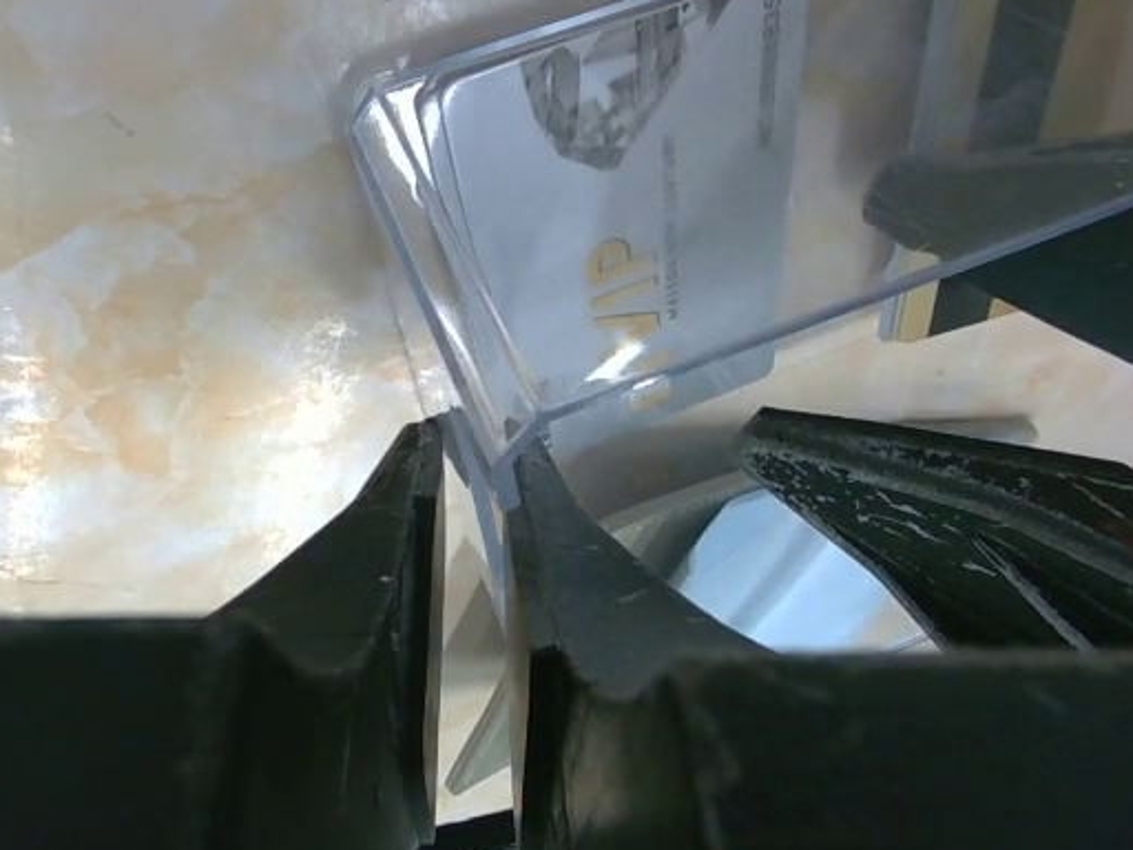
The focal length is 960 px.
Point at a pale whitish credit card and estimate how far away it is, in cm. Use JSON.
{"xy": [609, 142], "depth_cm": 14.5}
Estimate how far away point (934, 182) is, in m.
0.16
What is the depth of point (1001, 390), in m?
0.25
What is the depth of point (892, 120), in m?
0.16
